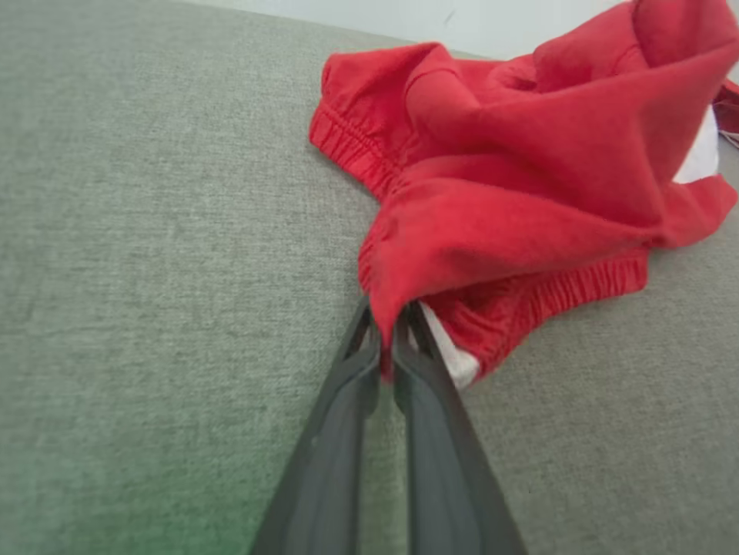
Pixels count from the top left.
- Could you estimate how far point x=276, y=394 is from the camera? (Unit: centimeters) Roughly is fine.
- 10 centimeters.
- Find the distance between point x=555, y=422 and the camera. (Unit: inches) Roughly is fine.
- 4 inches.
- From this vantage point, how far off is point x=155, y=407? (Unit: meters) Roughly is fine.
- 0.09 meters.
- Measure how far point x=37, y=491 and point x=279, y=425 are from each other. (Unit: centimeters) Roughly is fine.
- 5 centimeters.
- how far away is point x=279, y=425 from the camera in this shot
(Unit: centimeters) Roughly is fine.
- 10 centimeters.
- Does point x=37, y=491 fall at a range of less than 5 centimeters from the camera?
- No.
